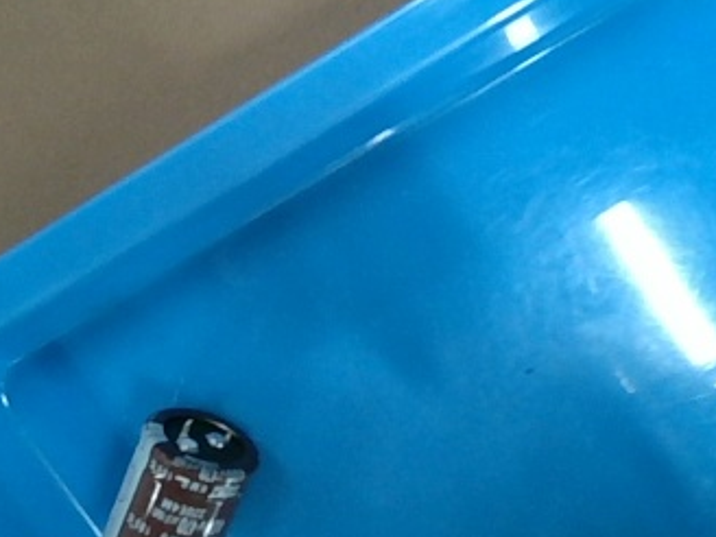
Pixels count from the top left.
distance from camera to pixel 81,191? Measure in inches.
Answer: 8.6in
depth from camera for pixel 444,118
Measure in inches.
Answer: 8.1in
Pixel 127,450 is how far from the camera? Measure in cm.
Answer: 23.1cm
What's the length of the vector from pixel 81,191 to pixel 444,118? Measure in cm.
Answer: 9.4cm
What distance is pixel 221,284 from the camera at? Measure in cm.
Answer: 21.8cm
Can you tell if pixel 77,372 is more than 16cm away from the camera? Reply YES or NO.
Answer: YES
